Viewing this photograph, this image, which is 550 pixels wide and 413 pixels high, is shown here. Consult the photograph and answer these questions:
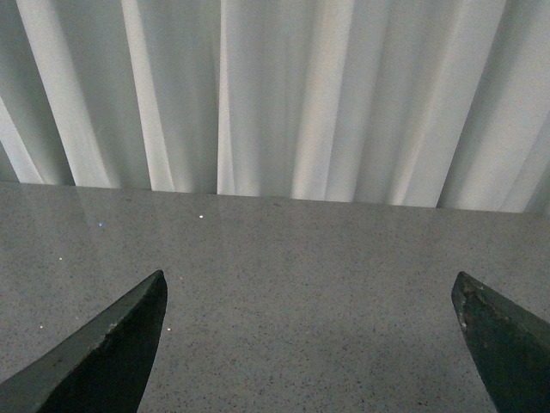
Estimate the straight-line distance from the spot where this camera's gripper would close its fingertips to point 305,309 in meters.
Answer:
0.361

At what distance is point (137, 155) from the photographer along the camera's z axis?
672 mm

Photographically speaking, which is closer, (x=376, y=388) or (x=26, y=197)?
(x=376, y=388)

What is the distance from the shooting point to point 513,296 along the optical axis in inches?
18.83

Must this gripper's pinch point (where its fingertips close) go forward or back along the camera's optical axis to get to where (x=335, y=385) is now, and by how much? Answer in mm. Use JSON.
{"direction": "forward", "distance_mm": 255}

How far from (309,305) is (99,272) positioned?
11.88 inches

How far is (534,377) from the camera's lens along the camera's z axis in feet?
0.236

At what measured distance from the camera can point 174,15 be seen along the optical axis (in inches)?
20.21

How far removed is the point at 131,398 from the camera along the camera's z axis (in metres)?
0.081

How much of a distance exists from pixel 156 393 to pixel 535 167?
2.318 feet

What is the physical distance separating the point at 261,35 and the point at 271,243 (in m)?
0.323

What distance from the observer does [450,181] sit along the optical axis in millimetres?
666

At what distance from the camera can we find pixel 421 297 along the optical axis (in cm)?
47.1

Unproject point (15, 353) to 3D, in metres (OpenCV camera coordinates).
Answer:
(-0.286, 0.156, 0.375)

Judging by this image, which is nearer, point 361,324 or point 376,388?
point 376,388

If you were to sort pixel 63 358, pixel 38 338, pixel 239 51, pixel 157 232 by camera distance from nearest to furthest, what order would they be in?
1. pixel 63 358
2. pixel 38 338
3. pixel 239 51
4. pixel 157 232

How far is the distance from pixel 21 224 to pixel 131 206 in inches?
7.01

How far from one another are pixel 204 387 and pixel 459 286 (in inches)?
12.76

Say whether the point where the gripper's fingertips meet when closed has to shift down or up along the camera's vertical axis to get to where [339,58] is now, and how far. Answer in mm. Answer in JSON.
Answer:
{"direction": "up", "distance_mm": 254}

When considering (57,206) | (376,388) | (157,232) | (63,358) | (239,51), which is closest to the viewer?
(63,358)

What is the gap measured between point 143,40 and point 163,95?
0.086 meters

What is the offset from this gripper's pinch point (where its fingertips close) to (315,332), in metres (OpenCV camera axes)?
(0.041, 0.125, 0.312)

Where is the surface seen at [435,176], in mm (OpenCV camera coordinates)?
(301, -65, 639)

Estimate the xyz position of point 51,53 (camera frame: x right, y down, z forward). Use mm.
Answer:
(-351, -248, 534)

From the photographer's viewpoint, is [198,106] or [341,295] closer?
[341,295]

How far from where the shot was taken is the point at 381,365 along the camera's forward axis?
1.242ft

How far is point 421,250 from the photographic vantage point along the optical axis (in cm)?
56.2
